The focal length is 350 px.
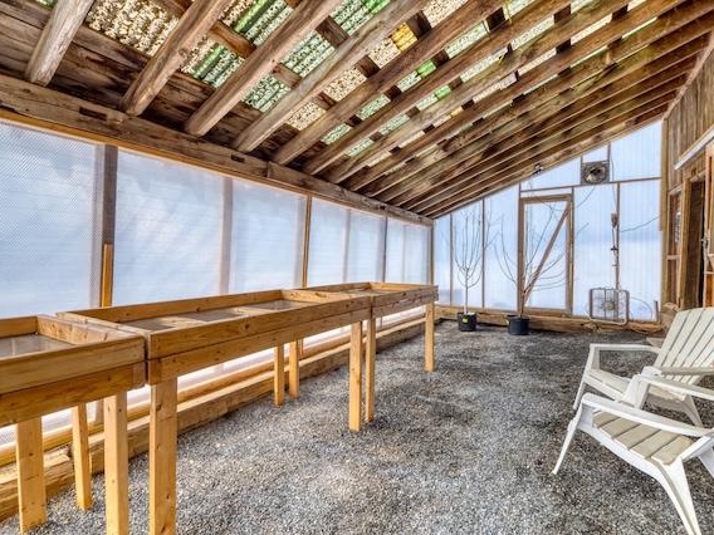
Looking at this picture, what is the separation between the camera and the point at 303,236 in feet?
12.4

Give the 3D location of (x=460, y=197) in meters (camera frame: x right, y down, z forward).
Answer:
(1.93, -1.30, 6.46)

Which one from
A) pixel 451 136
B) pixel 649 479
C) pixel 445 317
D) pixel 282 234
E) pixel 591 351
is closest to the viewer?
pixel 649 479

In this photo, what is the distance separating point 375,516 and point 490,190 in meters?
6.21

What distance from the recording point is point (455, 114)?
3775 millimetres

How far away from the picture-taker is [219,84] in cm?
239

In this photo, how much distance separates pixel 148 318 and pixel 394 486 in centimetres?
162

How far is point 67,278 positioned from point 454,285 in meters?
6.52

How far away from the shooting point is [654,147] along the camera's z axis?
5.72 m

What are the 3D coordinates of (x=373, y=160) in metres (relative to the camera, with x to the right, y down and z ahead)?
(0.19, -1.19, 3.86)

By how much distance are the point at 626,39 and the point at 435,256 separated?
470 cm

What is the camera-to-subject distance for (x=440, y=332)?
6.15 m

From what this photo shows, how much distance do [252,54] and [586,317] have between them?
6.60 meters

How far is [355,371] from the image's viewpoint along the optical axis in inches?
98.7

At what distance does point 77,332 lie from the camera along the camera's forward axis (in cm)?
138

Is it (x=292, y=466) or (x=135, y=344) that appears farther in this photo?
(x=292, y=466)

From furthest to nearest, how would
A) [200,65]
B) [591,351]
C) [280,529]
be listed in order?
[591,351]
[200,65]
[280,529]

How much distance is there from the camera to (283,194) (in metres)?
3.49

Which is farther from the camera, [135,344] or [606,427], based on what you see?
[606,427]

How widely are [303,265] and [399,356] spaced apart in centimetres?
183

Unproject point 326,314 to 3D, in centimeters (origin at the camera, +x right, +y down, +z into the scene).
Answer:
(-19, 30, 219)

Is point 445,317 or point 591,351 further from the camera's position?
point 445,317

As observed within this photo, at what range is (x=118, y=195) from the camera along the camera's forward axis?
226 centimetres
